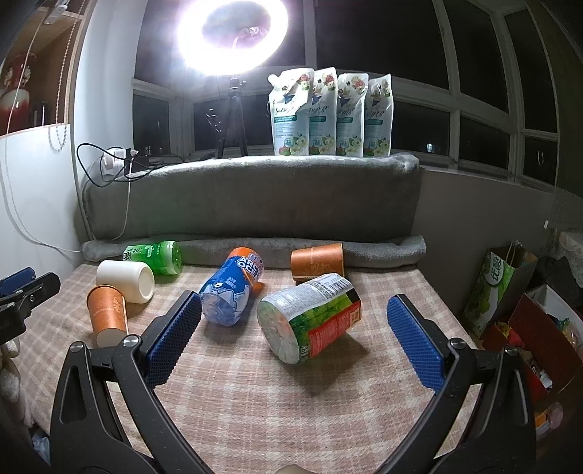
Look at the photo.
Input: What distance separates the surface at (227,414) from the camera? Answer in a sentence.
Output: Its depth is about 15.8 cm.
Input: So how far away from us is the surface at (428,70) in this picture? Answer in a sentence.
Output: It's 88.2 cm away.
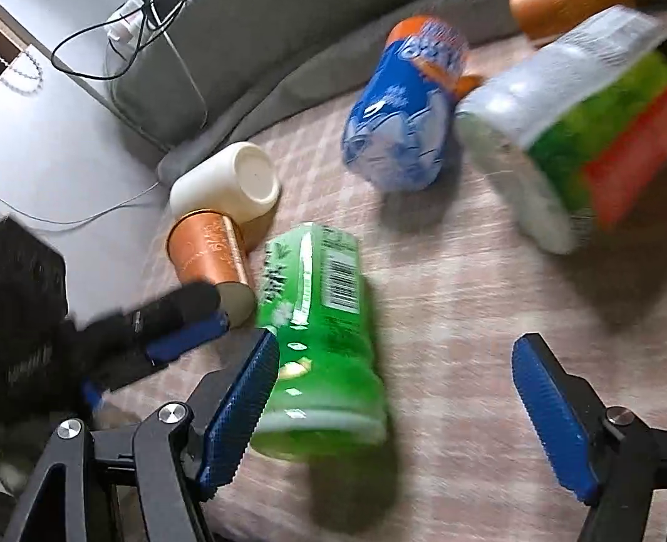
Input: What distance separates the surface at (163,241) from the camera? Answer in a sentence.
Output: Its depth is about 52.3 cm.
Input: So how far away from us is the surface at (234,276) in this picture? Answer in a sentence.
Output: It's 27.5 cm away.
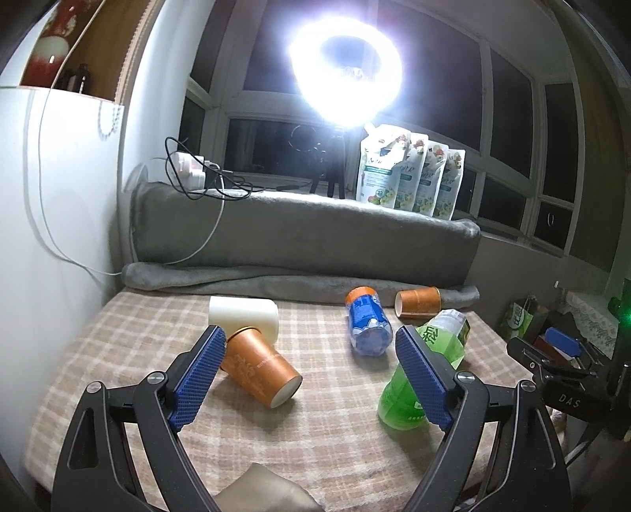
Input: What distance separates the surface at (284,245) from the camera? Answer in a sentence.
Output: Its depth is about 47.9 cm.
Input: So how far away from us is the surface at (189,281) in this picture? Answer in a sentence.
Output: It's 42.7 cm away.
